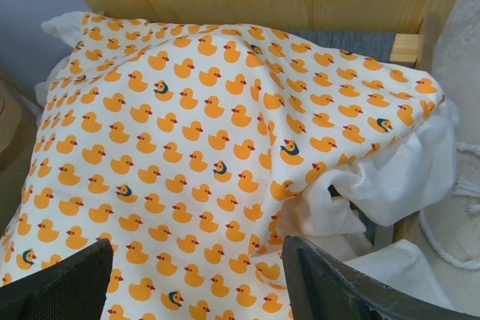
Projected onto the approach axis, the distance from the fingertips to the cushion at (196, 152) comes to 0.115 meters.
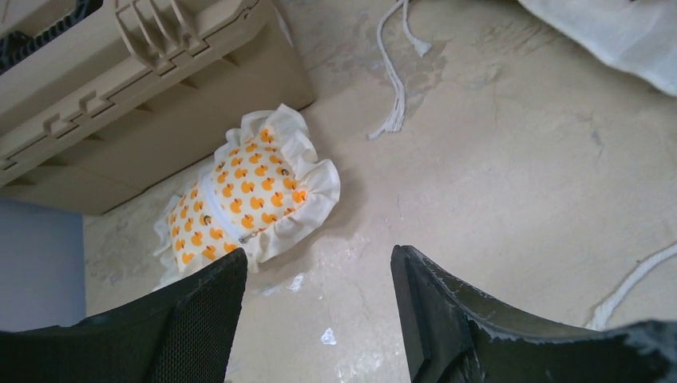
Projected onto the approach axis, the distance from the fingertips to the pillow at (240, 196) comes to 0.172 meters.
